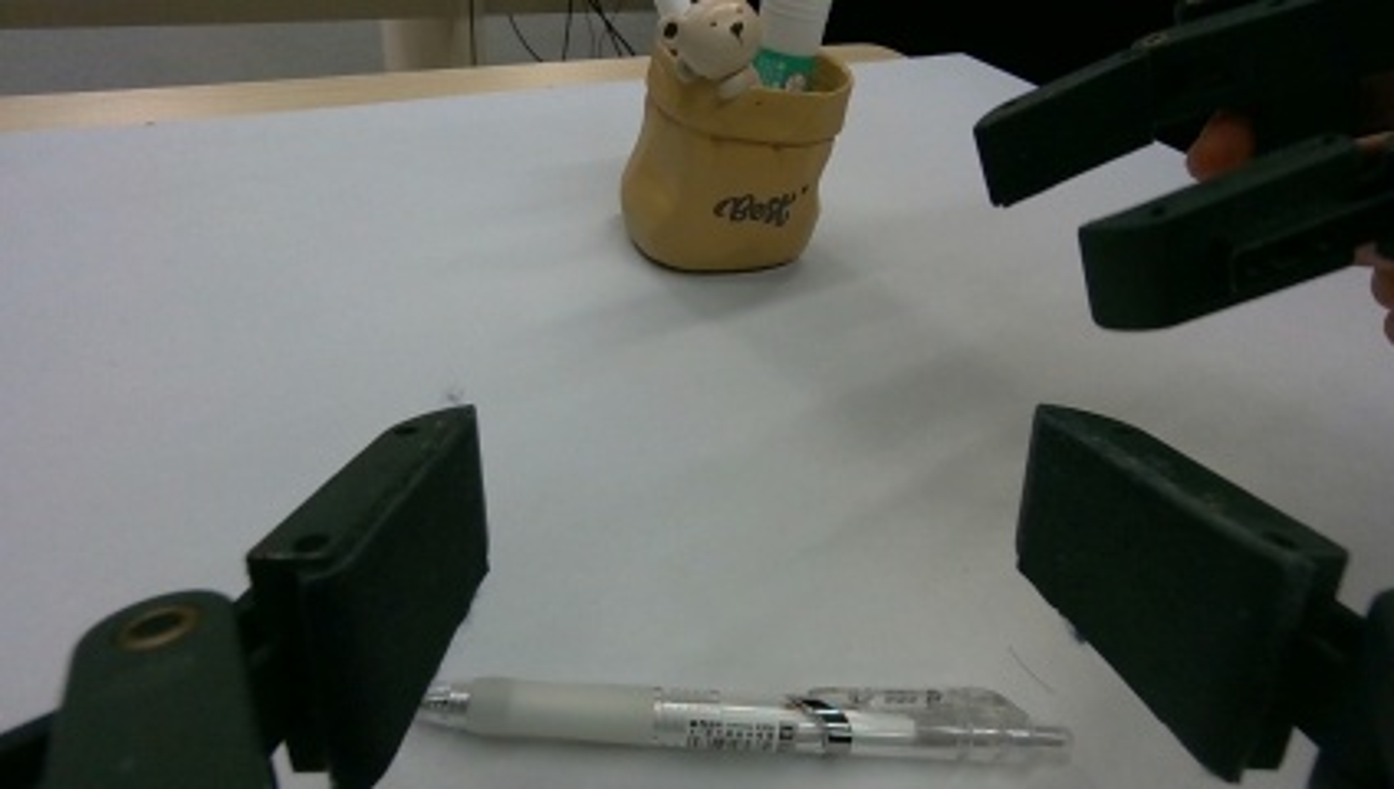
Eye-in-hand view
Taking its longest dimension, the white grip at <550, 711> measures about 4 centimeters.
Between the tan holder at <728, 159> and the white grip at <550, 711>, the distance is 19 centimeters.
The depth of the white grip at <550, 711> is 15 centimeters.
